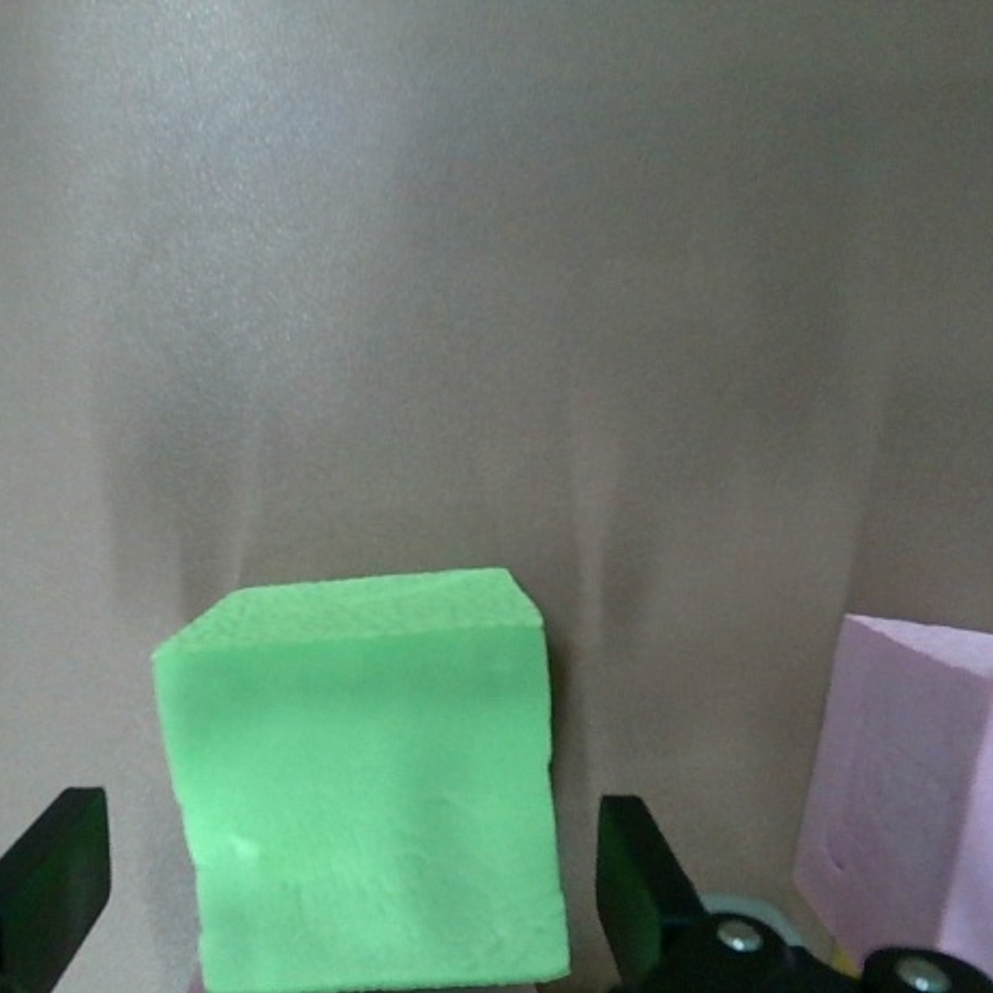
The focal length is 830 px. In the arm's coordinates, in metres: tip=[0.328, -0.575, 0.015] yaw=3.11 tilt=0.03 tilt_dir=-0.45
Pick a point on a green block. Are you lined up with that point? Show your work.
Green block: at (369, 783)
Where the gripper would land: (355, 838)
Error right in the image ~ 0.006 m
Error up in the image ~ 0.026 m
Image right, in the arm's axes = (cos(yaw), sin(yaw)) = (cos(3.11), sin(3.11)) = (-1.000, 0.032)
Image up, in the arm's axes = (-sin(yaw), cos(yaw)) = (-0.032, -1.000)
Move = error right * image right + error up * image up = 0.006 * (-1.000, 0.032) + 0.026 * (-0.032, -1.000) = (-0.007, -0.026) m
New position = tip + move = (0.328, -0.575) + (-0.007, -0.026) = (0.321, -0.601) m
Distance to move = sqrt((-0.007)**2 + (-0.026)**2) = 0.027 m
Lined up (within 0.02 m)? 0.027 >= 0.02, so no
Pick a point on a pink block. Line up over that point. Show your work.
Pink block: at (959, 816)
Where the gripper would land: (355, 838)
Error right in the image ~ 0.100 m
Error up in the image ~ 0.017 m
Image right, in the arm's axes = (cos(yaw), sin(yaw)) = (cos(3.11), sin(3.11)) = (-1.000, 0.032)
Image up, in the arm's axes = (-sin(yaw), cos(yaw)) = (-0.032, -1.000)
Move = error right * image right + error up * image up = 0.100 * (-1.000, 0.032) + 0.017 * (-0.032, -1.000) = (-0.101, -0.014) m
New position = tip + move = (0.328, -0.575) + (-0.101, -0.014) = (0.227, -0.589) m
Distance to move = sqrt((-0.101)**2 + (-0.014)**2) = 0.102 m
Lined up before moving (within 0.02 m)? 0.102 >= 0.02, so no
